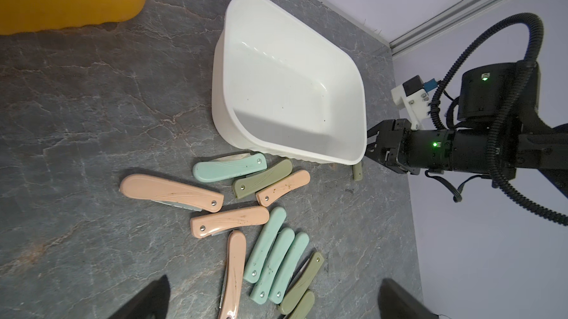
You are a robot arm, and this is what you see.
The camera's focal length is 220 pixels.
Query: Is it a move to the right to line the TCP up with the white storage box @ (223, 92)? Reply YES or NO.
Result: NO.
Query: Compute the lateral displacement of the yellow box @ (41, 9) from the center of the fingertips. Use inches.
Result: Left: 6 in.
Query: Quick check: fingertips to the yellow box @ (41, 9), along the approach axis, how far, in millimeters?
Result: 123 mm.
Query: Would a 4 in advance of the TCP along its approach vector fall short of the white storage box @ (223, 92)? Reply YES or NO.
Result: YES.
